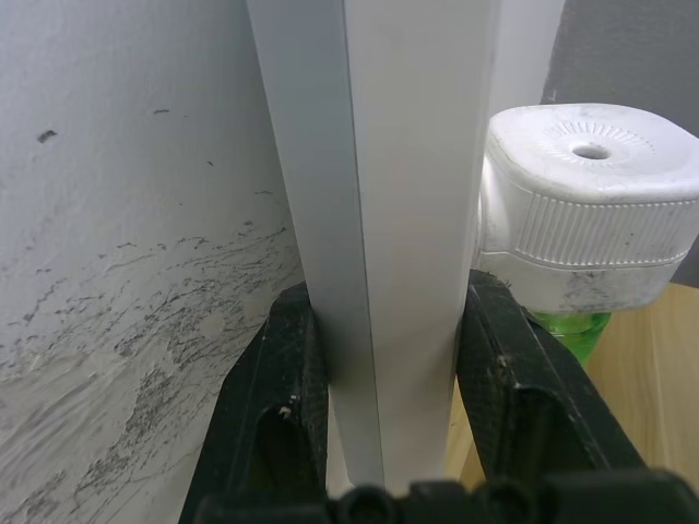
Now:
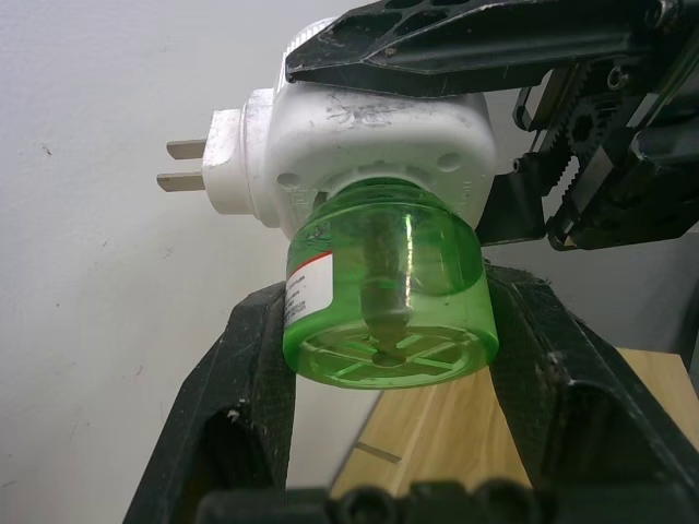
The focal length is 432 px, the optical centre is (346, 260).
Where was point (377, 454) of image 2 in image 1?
hidden
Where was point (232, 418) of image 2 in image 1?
on the gripper
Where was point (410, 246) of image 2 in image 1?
out of view
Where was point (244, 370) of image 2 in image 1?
on the gripper
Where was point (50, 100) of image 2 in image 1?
out of view
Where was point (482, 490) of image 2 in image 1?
on the gripper
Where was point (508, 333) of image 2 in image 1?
on the gripper
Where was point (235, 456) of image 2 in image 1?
on the gripper
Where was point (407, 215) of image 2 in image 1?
out of view
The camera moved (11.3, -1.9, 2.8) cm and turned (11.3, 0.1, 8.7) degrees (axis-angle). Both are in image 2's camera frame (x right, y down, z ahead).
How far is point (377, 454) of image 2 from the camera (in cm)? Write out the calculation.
In image 1: hidden, so can't triangulate
Depth ≈ 40.4 cm
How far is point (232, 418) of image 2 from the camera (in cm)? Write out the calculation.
In image 1: it moves with the camera, so can't triangulate
Depth ≈ 6.3 cm
